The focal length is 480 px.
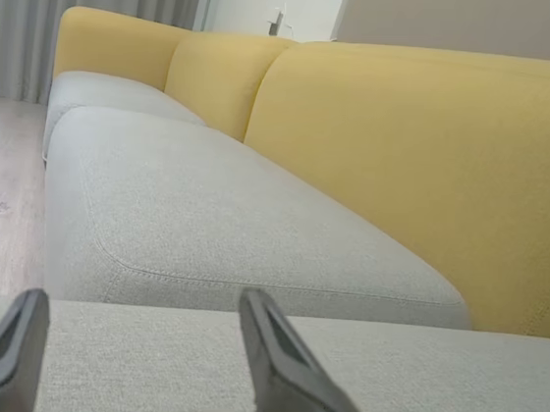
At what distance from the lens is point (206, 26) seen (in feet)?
10.534

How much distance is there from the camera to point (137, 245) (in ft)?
1.770

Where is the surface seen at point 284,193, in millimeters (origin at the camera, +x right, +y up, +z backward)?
(14, 21, -897)

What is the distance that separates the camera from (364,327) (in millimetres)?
459

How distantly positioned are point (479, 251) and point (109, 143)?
664 millimetres

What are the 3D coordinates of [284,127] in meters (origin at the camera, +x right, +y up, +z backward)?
(0.019, 0.218, -1.432)

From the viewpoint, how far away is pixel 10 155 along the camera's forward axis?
184.4cm

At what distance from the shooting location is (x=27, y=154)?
1919 millimetres

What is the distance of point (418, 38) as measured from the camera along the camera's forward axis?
1.539 metres

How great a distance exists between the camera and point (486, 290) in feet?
2.599

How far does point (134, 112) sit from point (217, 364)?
4.078 feet

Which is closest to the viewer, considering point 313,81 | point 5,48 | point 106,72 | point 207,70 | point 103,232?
point 103,232

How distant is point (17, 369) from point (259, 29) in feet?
8.383

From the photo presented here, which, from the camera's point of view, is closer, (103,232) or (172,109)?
(103,232)

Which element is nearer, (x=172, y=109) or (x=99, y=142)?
(x=99, y=142)

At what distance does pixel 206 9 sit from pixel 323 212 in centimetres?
278.1

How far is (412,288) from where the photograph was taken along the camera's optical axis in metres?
0.694

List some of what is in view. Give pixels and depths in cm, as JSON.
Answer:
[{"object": "long sofa", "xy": [200, 216], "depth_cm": 64.6}]
